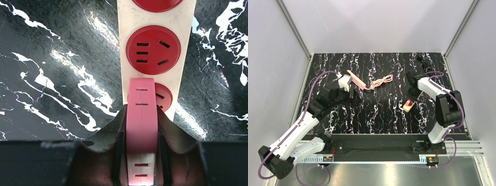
jaw tip to the pink plug near (141,95) distance - 0.030m.
